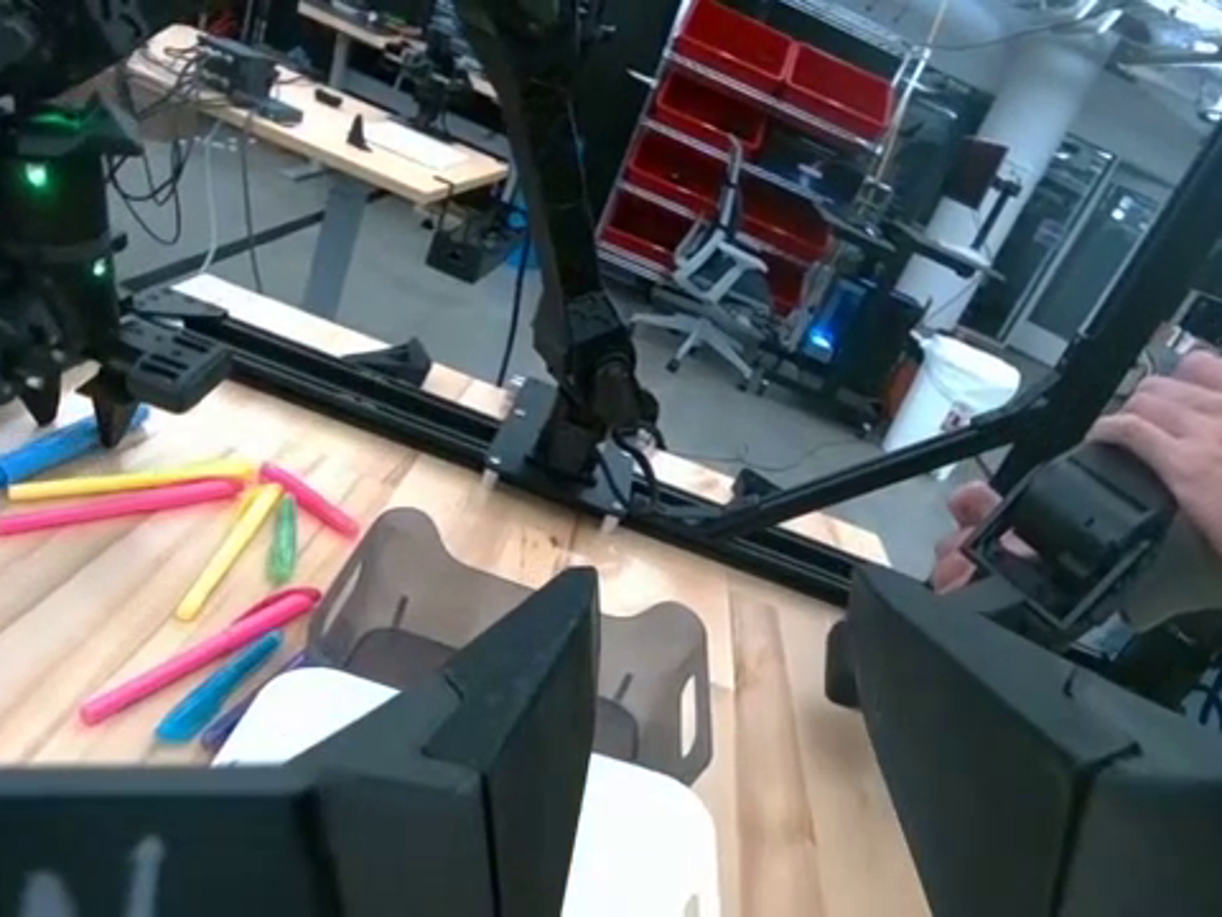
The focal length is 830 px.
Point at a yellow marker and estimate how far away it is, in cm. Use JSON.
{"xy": [268, 495], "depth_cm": 54.6}
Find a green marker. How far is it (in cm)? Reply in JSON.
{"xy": [283, 548], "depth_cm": 51.0}
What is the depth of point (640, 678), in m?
0.50
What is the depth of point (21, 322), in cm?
43.1
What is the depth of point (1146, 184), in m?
4.55
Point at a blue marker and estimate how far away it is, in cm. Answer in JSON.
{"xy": [199, 709], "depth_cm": 39.1}
